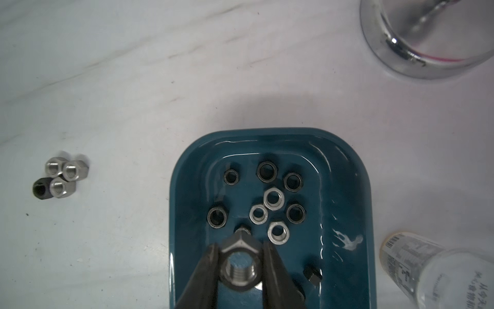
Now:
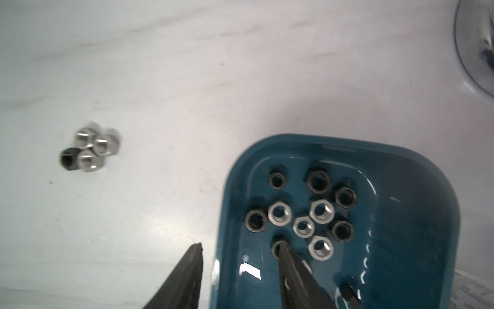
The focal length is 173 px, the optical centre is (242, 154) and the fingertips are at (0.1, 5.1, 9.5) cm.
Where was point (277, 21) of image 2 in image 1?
[215, 39]
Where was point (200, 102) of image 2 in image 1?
[157, 118]
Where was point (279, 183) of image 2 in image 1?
[234, 179]
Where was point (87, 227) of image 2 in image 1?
[64, 251]
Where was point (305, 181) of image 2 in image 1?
[256, 174]
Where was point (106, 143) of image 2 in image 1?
[75, 168]
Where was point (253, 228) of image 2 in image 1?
[215, 225]
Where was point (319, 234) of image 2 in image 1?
[275, 220]
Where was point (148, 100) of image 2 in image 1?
[110, 124]
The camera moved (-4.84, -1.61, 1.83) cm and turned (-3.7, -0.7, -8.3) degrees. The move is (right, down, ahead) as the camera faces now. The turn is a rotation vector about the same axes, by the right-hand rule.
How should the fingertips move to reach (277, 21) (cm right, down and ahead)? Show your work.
Match in image 1: (215, 39)
Lens distortion: small
Corrected for the turn = (215, 39) rotated by (3.7, 0.7, 8.3) degrees = (234, 20)
Disparity in x = 234 - 277 = -43 px
Pixels from centre = 234 - 242 = -8 px
Depth = (focal length * move right - pixels from centre * move ahead) / disparity = (173 * (-4.84) - (-8) * 1.83) / (-43) = (-837.32 - (-14.64)) / (-43) = -822.68 / (-43) = 19.1 cm
Right of the camera: about 3.8 cm
Down from the camera: about -13.7 cm
Offset = (right, down, depth) - fingertips = (3.8, -13.7, 19.1) - (0.1, 5.1, 9.5) = (3.7, -18.8, 9.6) cm
Between the fingers? no
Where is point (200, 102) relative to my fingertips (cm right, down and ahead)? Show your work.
Match in image 1: (157, 118)
Lens distortion: small
Corrected for the turn = (157, 118) rotated by (3.7, 0.7, 8.3) degrees = (165, 94)
Disparity in x = 165 - 200 = -35 px
Pixels from centre = 165 - 242 = -77 px
Depth = (focal length * move right - pixels from centre * move ahead) / disparity = (173 * (-4.84) - (-77) * 1.83) / (-35) = (-837.32 - (-140.91)) / (-35) = -696.41 / (-35) = 19.9 cm
Right of the camera: about -4.9 cm
Down from the camera: about -5.6 cm
Offset = (right, down, depth) - fingertips = (-4.9, -5.6, 19.9) - (0.1, 5.1, 9.5) = (-5.0, -10.7, 10.4) cm
Between the fingers? no
